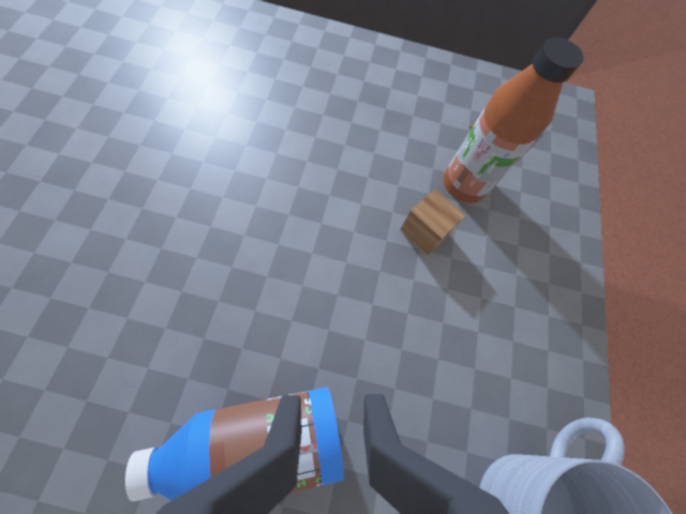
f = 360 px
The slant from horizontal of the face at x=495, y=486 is 85°.
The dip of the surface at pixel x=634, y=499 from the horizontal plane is 85°.
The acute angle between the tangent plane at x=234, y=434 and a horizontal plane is 26°.
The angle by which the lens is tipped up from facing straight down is 23°.
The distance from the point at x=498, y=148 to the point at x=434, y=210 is 0.08 meters.
